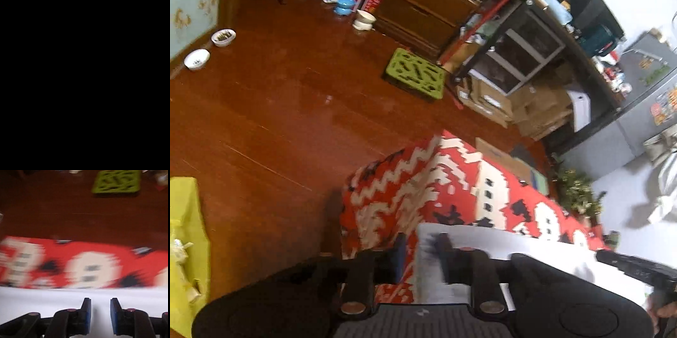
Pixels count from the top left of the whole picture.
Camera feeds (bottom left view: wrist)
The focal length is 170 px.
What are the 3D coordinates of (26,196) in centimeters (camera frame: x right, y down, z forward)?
(-53.3, -51.9, 146.0)

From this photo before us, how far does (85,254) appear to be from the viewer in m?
0.28

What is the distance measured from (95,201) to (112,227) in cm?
28.9

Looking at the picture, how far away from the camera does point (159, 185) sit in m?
1.10

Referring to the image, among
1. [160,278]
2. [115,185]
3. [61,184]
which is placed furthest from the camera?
[61,184]

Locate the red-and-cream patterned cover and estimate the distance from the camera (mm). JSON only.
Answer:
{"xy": [96, 267], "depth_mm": 258}

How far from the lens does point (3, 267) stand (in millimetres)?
307

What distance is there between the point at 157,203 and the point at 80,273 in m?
0.95

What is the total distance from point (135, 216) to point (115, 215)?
4.86 inches

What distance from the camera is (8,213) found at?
138.2cm

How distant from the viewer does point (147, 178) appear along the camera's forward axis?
1.18 meters

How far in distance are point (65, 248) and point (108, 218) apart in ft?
2.56

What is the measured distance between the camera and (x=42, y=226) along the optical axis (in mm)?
1150

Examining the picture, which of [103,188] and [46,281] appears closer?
[46,281]

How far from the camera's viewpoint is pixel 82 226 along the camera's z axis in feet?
3.43

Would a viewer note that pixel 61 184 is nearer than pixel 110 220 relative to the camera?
No

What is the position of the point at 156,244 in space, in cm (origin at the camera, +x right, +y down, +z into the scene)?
(36.9, -4.9, 84.1)

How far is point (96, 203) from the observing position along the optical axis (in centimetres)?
113.8
